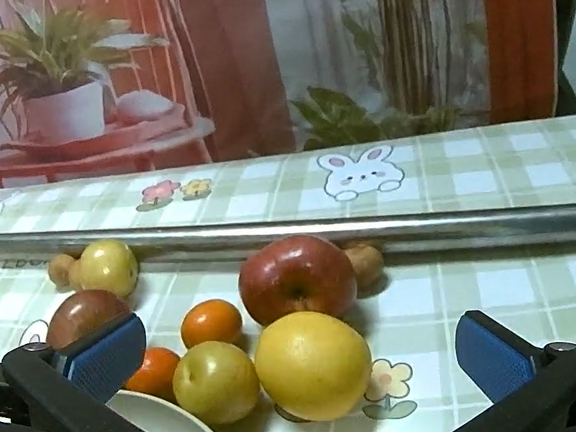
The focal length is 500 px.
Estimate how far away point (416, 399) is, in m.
0.26
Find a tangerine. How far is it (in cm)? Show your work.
Pixel: (210, 323)
Edge pixels: (181, 326), (242, 319)
Size in pixels = √((242 − 181)² + (326 − 319)²) = 61 px
Actual size ≈ 3.8 cm
Depth = focal length × actual size / size in pixels = 500 × 3.8 / 61 = 31.1 cm
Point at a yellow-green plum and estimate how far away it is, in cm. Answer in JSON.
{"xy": [216, 381], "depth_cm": 24.7}
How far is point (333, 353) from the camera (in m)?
0.24
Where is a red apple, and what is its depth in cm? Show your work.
Pixel: (297, 289)
Edge pixels: (239, 285), (354, 270)
Size in pixels = √((354 − 239)² + (285 − 270)²) = 116 px
Actual size ≈ 7.0 cm
Depth = focal length × actual size / size in pixels = 500 × 7.0 / 116 = 30.2 cm
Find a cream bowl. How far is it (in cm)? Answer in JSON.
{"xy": [163, 417], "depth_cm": 24.9}
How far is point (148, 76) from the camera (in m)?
0.68
